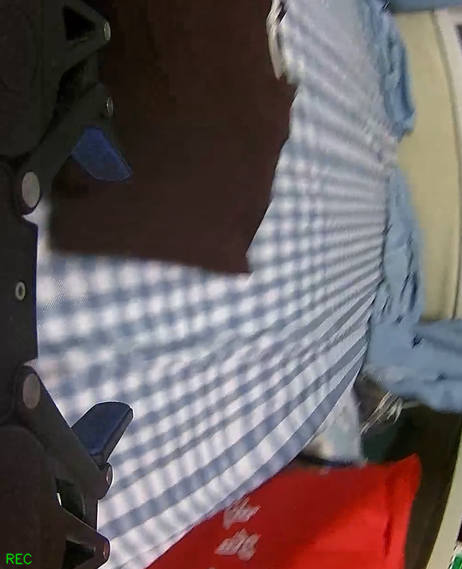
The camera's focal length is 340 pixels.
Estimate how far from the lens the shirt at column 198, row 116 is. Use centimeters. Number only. 29.9
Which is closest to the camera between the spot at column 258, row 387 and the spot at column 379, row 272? spot at column 258, row 387
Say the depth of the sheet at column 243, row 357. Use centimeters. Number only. 41.0
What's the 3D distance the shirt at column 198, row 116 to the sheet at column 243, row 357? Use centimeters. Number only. 27.5
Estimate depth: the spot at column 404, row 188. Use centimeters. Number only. 101.6
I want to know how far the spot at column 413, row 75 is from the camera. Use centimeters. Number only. 91.2
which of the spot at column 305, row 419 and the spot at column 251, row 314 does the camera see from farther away spot at column 305, row 419
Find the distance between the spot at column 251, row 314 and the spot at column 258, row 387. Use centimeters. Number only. 10.9
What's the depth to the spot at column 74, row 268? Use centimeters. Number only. 23.1
